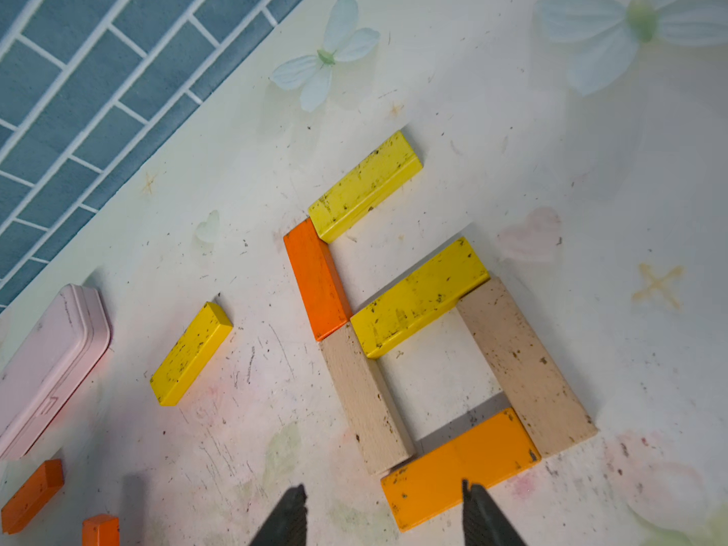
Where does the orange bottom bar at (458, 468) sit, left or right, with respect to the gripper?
right
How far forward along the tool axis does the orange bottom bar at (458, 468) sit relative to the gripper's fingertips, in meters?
0.069
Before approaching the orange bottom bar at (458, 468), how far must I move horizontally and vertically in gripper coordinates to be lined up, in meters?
right by 0.045, then down by 0.071
